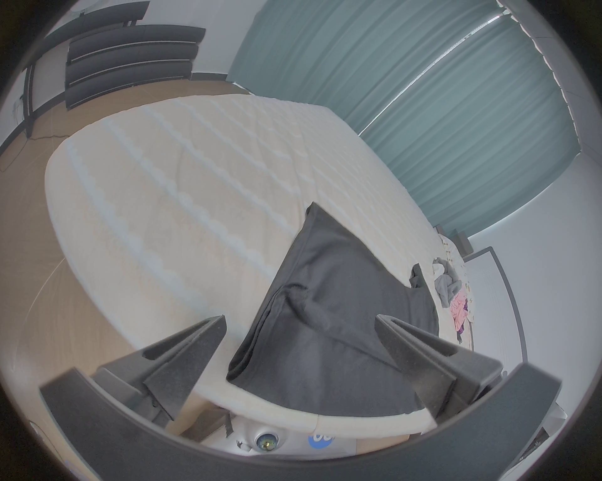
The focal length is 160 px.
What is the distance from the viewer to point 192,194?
0.588ft

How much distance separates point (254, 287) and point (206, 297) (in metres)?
0.05

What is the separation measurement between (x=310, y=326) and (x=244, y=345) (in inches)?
3.23

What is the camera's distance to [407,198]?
3.303 ft

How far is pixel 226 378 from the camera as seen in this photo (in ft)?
0.39

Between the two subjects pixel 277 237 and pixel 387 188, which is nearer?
pixel 277 237

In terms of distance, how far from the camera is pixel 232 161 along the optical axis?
0.24 m

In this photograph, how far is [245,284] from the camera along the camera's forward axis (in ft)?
0.57

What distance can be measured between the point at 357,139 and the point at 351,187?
2.555 ft

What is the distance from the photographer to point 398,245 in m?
0.48

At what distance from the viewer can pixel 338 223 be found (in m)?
0.30

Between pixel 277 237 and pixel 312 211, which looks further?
pixel 312 211

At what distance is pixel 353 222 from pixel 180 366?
14.74 inches

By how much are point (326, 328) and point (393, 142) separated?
5.457ft

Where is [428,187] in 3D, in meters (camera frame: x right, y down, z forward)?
(1.287, -0.538, 1.326)

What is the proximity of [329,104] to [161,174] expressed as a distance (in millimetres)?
1679

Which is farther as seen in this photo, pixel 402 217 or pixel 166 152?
pixel 402 217

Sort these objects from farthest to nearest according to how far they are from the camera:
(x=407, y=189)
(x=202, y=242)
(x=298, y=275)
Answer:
1. (x=407, y=189)
2. (x=298, y=275)
3. (x=202, y=242)

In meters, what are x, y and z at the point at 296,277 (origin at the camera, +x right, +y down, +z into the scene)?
(-0.005, 0.048, 0.210)

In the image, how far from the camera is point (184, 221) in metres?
0.16

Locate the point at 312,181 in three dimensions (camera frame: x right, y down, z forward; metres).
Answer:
(0.026, -0.128, 0.342)

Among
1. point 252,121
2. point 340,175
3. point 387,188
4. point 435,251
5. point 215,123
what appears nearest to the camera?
point 215,123

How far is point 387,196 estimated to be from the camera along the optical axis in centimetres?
65.5
